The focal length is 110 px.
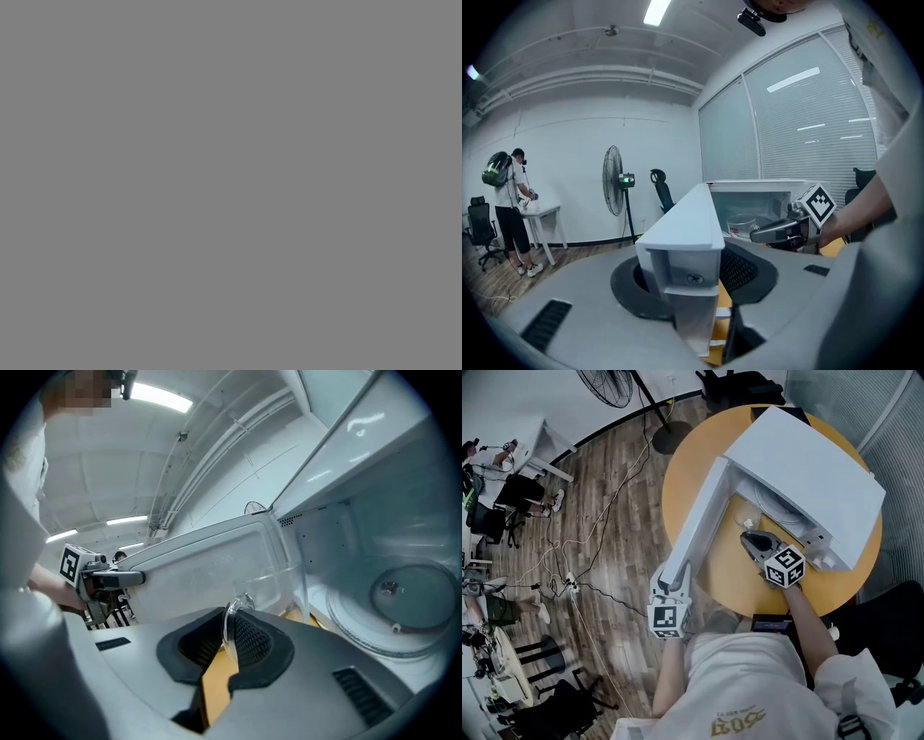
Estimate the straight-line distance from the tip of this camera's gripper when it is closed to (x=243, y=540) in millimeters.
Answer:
136

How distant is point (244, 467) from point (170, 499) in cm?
273.3

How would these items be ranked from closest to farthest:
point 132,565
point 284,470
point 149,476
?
1. point 132,565
2. point 284,470
3. point 149,476

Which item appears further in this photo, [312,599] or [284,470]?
[284,470]

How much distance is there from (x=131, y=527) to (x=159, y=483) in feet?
6.999

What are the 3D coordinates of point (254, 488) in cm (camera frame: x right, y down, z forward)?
(48.2, -115.8, 183.5)

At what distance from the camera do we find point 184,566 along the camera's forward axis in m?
0.193

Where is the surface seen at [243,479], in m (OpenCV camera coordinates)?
(0.288, -1.429, 1.933)

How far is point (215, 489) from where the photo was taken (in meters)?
2.473

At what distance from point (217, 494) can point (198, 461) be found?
3.517 ft

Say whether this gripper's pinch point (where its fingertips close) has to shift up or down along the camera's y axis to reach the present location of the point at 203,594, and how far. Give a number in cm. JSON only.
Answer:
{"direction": "down", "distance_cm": 3.0}

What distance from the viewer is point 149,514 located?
3.341 meters

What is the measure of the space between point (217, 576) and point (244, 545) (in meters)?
0.080

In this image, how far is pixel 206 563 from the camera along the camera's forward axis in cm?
20.1

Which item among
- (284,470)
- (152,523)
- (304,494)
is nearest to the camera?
(304,494)

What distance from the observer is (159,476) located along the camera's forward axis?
229.9 centimetres

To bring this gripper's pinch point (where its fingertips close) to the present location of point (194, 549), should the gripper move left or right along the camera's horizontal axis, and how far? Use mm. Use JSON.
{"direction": "left", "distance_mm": 56}

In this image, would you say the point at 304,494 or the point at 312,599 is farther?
the point at 312,599

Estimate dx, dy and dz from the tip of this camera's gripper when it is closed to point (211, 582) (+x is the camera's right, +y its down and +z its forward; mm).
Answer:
(-26, 5, 95)

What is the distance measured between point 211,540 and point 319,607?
0.235m

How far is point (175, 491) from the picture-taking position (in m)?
3.085

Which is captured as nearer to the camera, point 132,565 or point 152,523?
point 132,565

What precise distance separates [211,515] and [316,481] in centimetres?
284.5

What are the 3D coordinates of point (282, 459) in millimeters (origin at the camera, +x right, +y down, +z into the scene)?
(868, -1496, 1354)

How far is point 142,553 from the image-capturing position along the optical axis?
0.579 feet

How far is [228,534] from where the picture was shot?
207 mm

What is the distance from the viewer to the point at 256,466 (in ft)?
5.528
